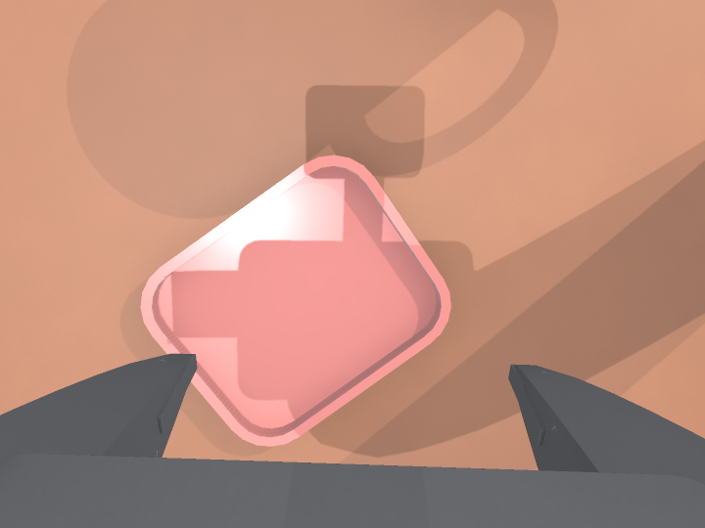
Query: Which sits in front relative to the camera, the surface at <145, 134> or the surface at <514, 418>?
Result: The surface at <145, 134>.
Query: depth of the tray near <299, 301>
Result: Approximately 21.0cm.
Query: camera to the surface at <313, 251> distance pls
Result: Approximately 20.7cm.
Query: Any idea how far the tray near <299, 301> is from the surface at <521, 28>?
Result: Approximately 14.4cm.
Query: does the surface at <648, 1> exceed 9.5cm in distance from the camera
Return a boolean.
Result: True
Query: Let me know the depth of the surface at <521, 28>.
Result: Approximately 20.5cm.
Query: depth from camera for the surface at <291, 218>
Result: Approximately 20.4cm.
